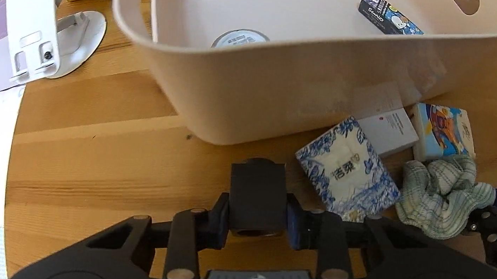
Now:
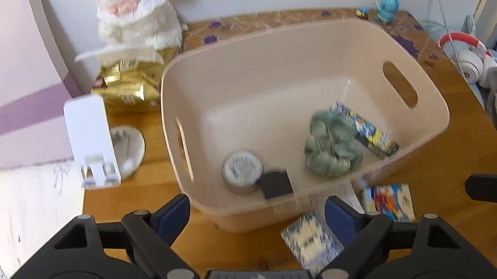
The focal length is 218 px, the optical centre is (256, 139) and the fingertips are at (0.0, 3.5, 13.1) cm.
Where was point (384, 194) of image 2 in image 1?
[441, 115]
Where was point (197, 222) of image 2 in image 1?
[160, 127]
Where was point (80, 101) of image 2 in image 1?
out of view
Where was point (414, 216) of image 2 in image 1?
[474, 152]
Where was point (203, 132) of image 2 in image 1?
[186, 5]
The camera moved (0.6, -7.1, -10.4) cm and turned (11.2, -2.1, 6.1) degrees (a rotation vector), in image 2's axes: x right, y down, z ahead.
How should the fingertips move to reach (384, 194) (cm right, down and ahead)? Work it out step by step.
Match in image 1: (441, 115)
Lens distortion: too large to triangulate
Estimated depth ≈ 23.2 cm
Right of the camera ≈ 15.9 cm
Down from the camera ≈ 6.8 cm
Offset = (right, down, depth) - fingertips = (15.9, 6.8, 23.2) - (0.0, 3.5, 13.1) = (15.9, 3.3, 10.1) cm
Between the fingers? no
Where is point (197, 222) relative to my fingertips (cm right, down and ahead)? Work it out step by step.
Match in image 1: (160, 127)
Lens distortion: too large to triangulate
Estimated depth ≈ 24.7 cm
Right of the camera ≈ -7.2 cm
Down from the camera ≈ 10.2 cm
Offset = (right, down, depth) - fingertips = (-7.2, 10.2, 24.7) - (0.0, 3.5, 13.1) = (-7.2, 6.7, 11.6) cm
Between the fingers? no
